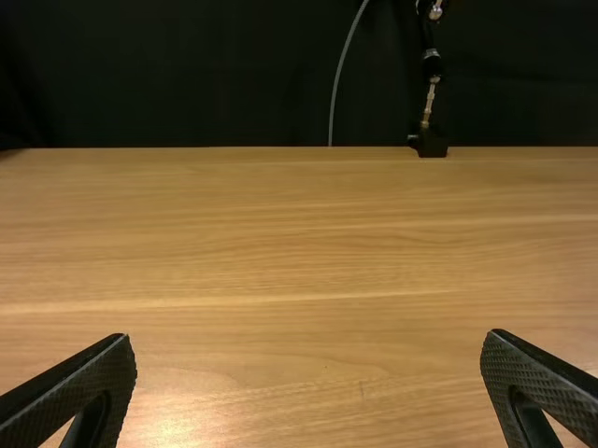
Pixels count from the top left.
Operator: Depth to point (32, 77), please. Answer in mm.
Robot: 594 mm.
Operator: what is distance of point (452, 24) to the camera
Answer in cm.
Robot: 64.0 cm.
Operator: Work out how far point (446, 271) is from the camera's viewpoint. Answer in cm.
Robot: 34.8 cm.
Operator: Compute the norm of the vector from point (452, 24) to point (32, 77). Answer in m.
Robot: 0.719 m.
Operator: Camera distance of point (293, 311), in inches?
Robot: 11.8 in.
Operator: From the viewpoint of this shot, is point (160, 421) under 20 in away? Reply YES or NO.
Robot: YES.
